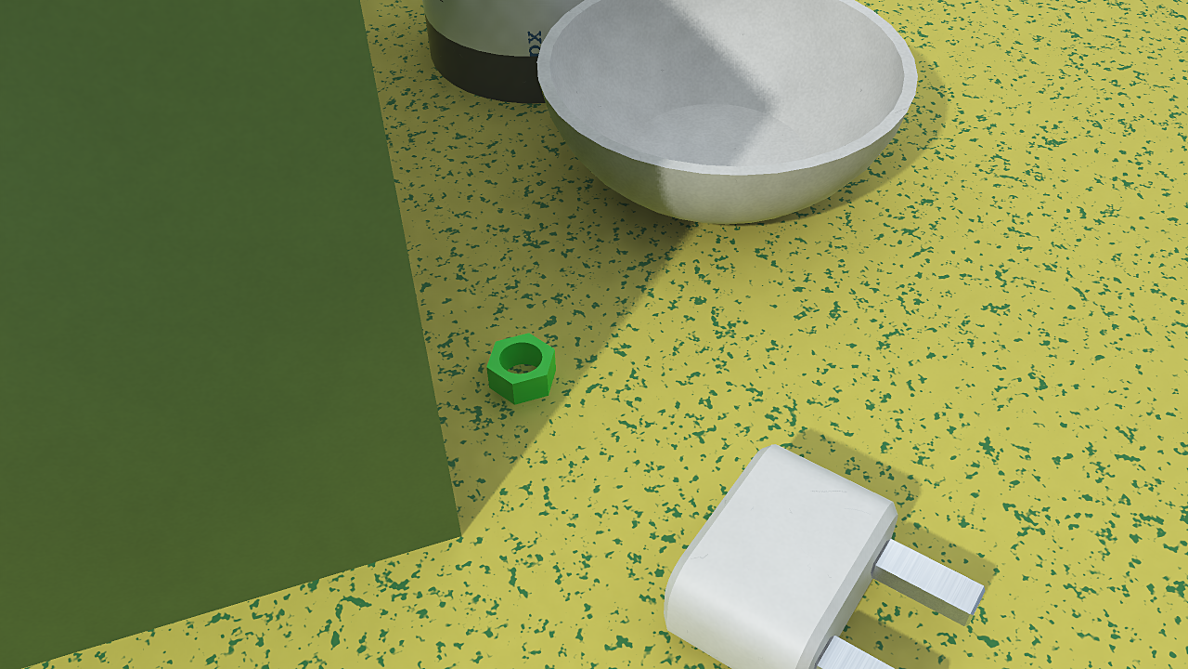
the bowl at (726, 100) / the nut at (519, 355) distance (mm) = 106
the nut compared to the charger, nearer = charger
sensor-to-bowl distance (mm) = 292
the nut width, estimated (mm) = 14
